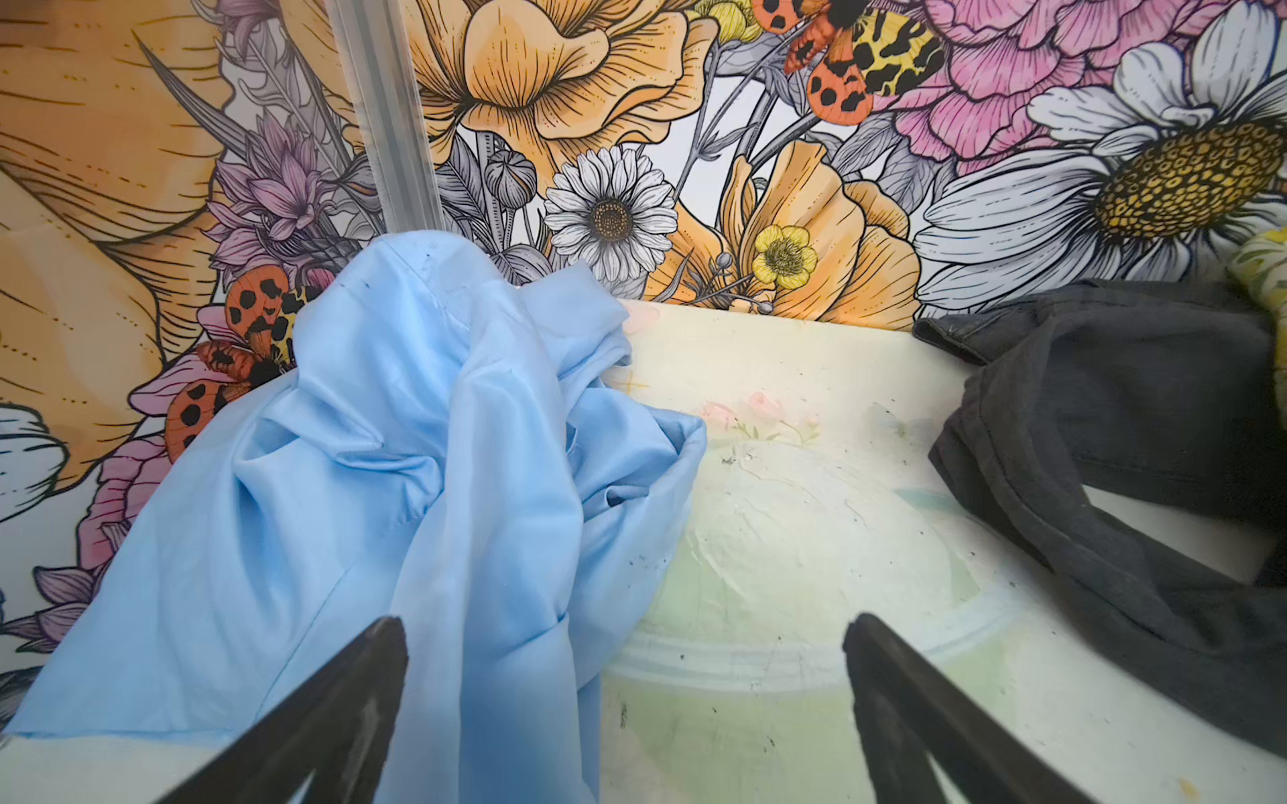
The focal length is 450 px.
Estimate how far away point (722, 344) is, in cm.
38.6
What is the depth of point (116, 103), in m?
0.22
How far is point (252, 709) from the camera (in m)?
0.14
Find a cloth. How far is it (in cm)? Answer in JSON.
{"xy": [471, 433], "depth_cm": 13.8}
